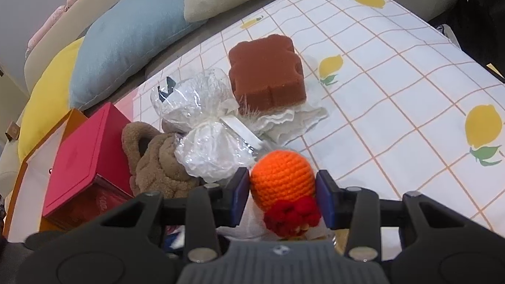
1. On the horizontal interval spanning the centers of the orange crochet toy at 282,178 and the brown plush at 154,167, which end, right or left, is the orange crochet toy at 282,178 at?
Right
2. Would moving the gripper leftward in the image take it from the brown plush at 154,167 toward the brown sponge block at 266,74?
No
